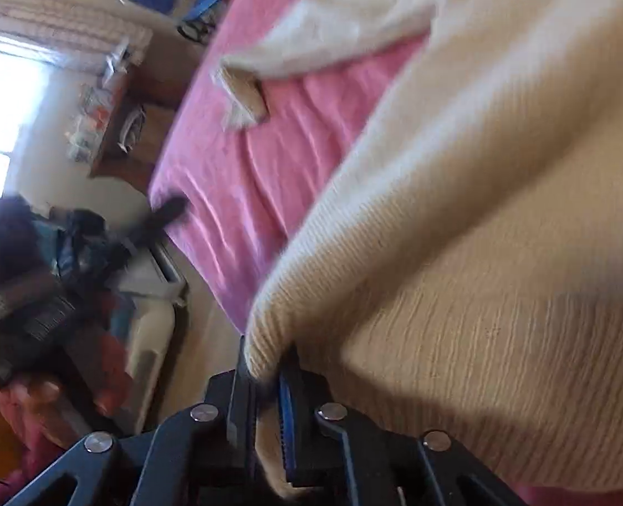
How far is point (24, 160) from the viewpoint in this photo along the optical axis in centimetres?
140.6

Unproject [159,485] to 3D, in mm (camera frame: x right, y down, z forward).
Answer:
(-26, 44, 48)

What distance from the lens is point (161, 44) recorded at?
1237 millimetres

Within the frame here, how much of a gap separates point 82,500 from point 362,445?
2.29 inches

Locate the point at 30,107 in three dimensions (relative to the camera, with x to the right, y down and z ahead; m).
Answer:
(-1.542, -0.840, 1.297)

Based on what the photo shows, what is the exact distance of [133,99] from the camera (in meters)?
1.264

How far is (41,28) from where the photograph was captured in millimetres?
1005

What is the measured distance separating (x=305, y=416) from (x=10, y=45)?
2.132 meters

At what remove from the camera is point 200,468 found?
0.197ft

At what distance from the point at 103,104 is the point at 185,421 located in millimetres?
1660

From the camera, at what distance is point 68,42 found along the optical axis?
111.4 centimetres

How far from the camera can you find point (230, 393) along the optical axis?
0.089 metres

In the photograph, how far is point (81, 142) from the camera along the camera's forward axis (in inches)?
50.32

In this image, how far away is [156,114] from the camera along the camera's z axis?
4.099 feet

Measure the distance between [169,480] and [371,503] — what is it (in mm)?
38

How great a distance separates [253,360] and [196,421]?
0.032 m

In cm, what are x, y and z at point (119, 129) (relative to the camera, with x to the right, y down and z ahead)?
(-85.8, -57.2, 130.4)
